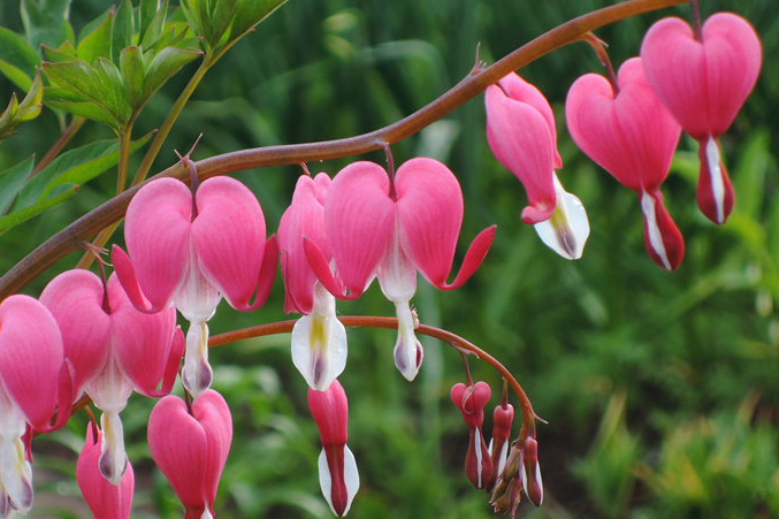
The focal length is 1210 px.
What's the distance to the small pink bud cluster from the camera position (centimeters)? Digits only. 19.0
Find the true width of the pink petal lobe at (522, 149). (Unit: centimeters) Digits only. 0.8
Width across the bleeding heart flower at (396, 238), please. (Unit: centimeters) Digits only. 2.6
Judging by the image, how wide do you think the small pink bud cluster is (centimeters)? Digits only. 1.1
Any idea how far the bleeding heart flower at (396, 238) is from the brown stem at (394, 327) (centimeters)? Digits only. 3.0
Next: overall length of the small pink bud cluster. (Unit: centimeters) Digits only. 2.2
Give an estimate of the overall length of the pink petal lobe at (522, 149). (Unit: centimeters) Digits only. 1.9
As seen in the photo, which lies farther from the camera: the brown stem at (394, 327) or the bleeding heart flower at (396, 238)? brown stem
